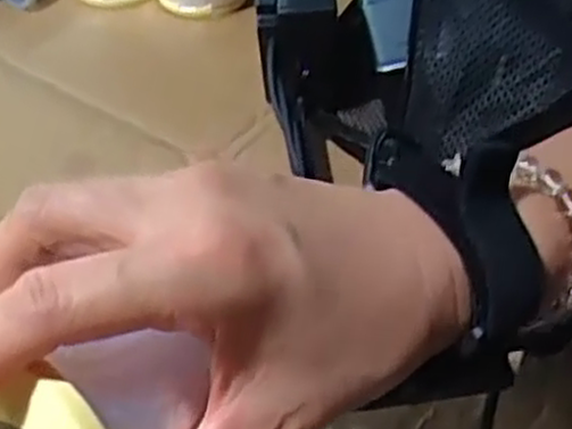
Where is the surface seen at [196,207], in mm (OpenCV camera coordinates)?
(-23, -2, 215)

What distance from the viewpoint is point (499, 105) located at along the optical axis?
42.1 centimetres

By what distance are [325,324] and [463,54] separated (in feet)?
0.840

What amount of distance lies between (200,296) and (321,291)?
33 mm

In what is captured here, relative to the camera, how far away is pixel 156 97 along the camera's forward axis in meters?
0.555

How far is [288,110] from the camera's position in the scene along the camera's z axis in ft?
1.570

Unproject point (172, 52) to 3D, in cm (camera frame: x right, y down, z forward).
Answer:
(-8.4, -11.9, 60.4)

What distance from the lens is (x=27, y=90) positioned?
0.561 metres

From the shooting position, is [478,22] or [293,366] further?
[478,22]

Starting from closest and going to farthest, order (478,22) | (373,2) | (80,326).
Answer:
(80,326), (478,22), (373,2)

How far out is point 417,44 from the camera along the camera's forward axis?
445 mm

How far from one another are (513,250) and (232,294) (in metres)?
0.095

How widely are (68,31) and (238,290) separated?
0.465m

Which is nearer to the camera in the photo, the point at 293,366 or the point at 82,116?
the point at 293,366

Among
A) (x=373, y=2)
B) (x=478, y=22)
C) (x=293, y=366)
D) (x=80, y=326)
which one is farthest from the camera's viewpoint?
(x=373, y=2)

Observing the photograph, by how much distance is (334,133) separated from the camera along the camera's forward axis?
20.10 inches

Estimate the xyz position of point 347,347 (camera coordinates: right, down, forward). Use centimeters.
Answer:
(1.6, 3.5, 22.6)

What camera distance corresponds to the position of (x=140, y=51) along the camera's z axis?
0.595 metres

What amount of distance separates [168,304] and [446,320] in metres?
0.086

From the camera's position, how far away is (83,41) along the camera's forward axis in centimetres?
61.0

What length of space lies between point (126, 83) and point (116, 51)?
0.046 meters

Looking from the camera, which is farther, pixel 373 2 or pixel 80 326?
pixel 373 2

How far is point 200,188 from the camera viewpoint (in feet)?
0.721
